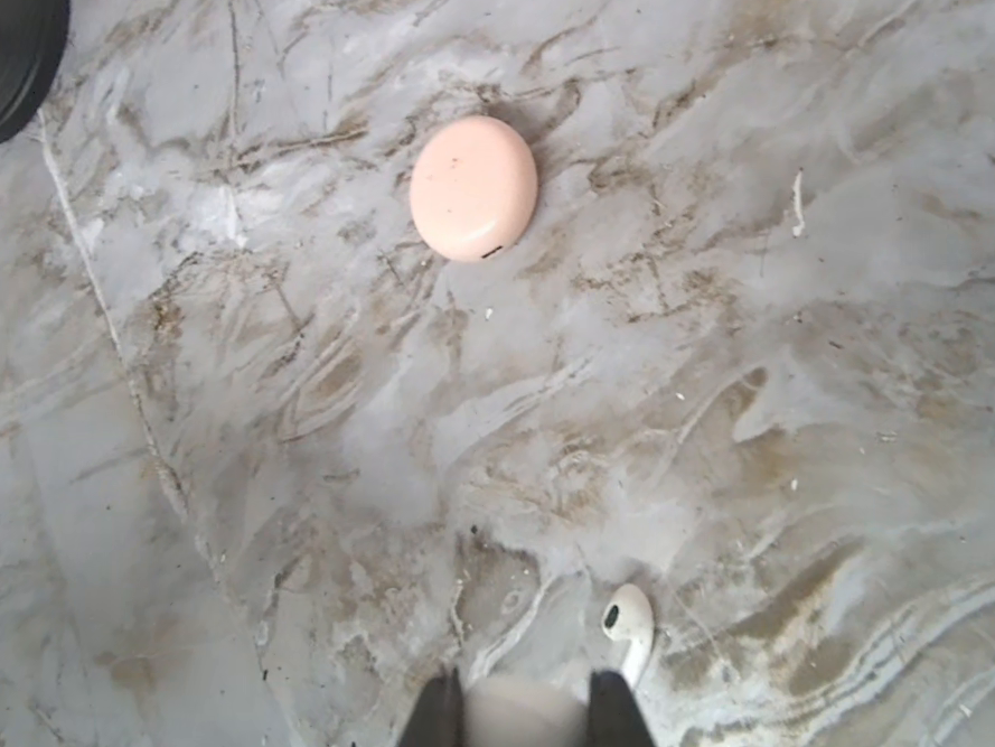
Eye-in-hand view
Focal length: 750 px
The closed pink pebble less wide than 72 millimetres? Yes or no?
yes
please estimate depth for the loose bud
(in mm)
218
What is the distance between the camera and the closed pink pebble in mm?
263
